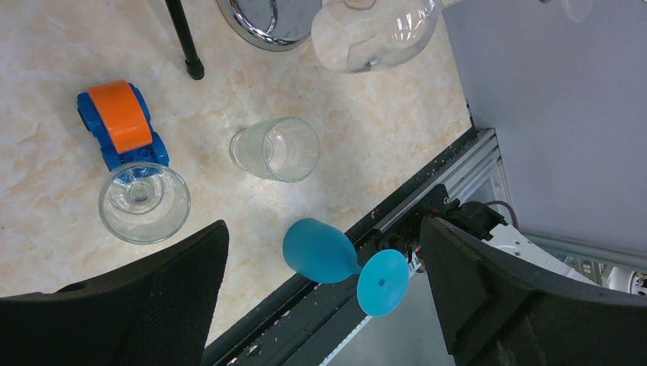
Q: Which way is the blue-and-orange toy, left or right of the gripper jaws?
A: left
